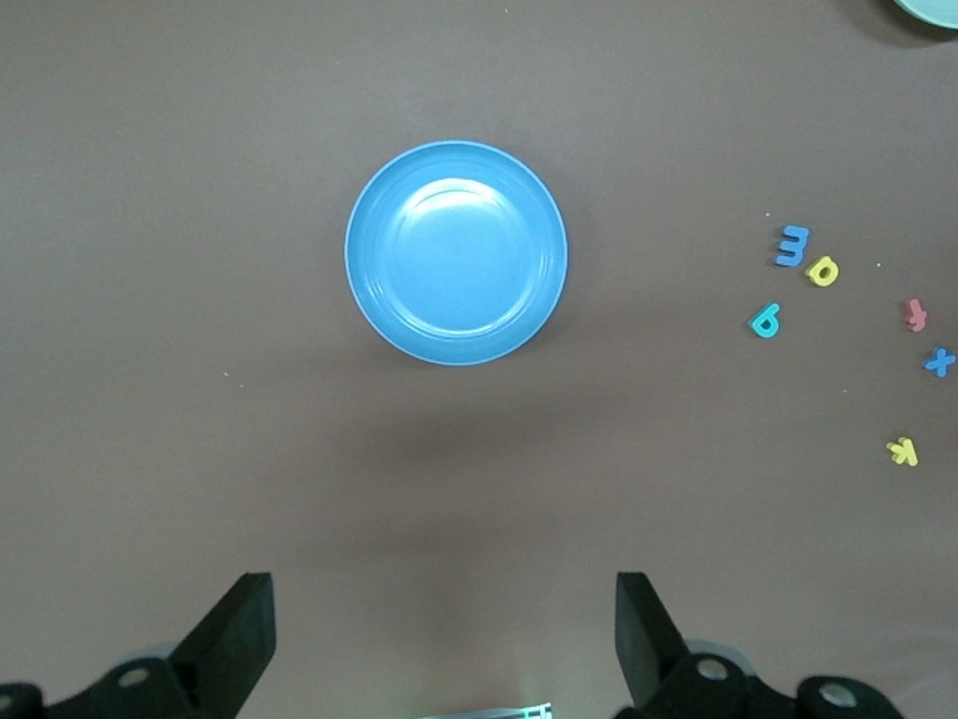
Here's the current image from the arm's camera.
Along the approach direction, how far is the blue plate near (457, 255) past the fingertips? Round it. ~15in
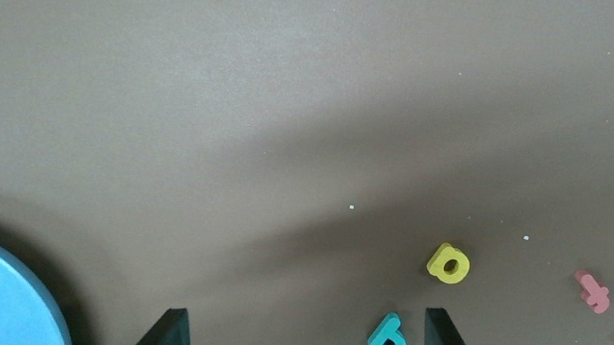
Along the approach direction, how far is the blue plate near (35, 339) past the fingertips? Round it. ~4in
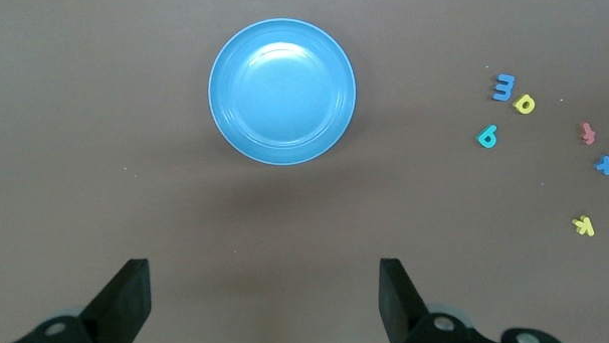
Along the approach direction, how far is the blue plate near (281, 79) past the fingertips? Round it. ~15in
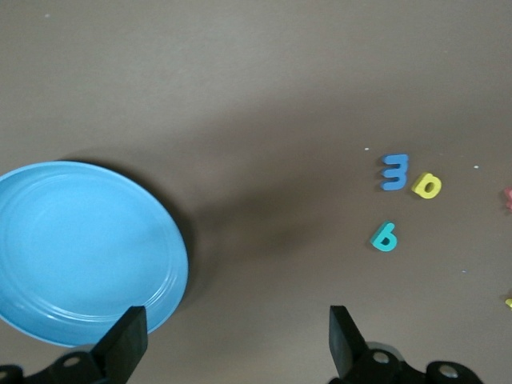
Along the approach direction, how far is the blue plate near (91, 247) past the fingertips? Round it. ~5in
